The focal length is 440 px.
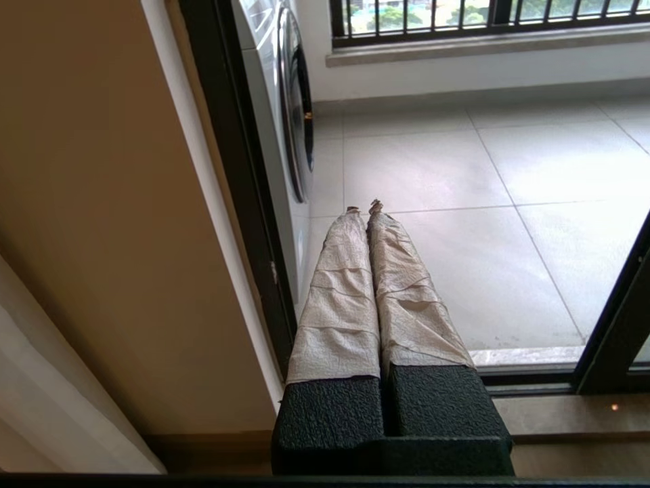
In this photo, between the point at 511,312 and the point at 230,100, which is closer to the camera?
the point at 230,100

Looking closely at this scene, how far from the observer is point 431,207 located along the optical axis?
4.884 feet

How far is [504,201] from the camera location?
1478 mm

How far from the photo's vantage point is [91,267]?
22.31 inches

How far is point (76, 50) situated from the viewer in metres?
0.395

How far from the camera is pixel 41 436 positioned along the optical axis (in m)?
0.563

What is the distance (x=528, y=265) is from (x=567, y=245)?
154 millimetres

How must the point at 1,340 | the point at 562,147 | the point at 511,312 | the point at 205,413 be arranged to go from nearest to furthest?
the point at 1,340, the point at 205,413, the point at 511,312, the point at 562,147

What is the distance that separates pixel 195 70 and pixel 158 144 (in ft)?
0.319

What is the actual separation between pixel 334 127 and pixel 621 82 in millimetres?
1322

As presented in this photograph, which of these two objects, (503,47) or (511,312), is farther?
(503,47)

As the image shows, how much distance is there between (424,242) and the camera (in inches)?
54.34

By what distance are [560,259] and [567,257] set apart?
2.0 centimetres

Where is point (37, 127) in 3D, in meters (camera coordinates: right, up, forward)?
(-0.284, 0.115, 0.437)

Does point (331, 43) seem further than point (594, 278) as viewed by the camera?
Yes

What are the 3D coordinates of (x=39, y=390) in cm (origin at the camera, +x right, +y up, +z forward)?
(-35.2, -18.0, 54.0)

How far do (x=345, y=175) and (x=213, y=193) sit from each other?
1.149 m

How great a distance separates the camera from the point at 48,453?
586 millimetres

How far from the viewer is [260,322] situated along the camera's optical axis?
2.627ft

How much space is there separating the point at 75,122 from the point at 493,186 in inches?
54.53

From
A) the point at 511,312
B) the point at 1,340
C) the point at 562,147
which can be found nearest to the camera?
the point at 1,340

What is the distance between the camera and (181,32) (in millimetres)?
462

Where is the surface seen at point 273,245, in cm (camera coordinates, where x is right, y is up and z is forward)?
(-8.1, -0.2, 70.5)
